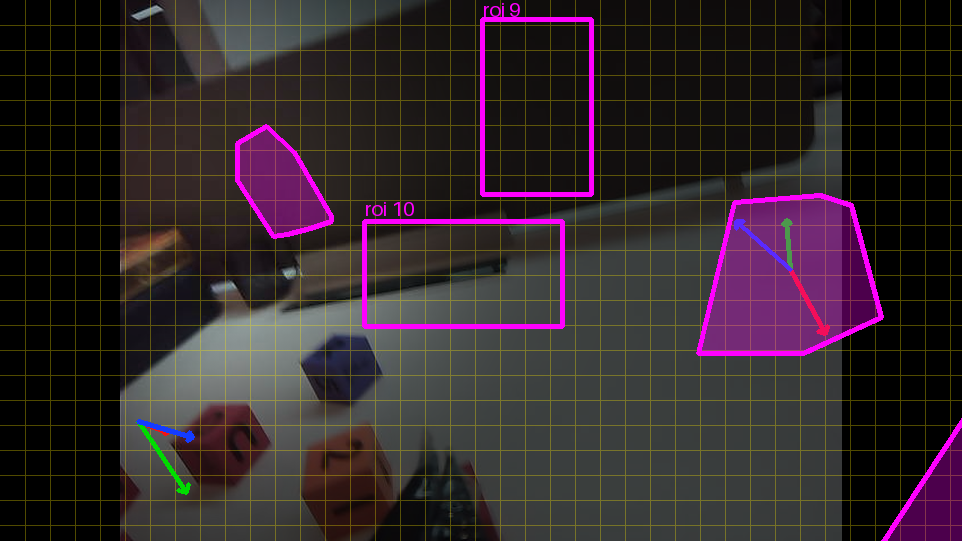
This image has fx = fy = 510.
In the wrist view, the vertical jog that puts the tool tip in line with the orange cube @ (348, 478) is 23 centimetres down.
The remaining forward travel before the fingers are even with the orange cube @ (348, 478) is 17 centimetres.
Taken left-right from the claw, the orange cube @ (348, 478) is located 9 centimetres left.
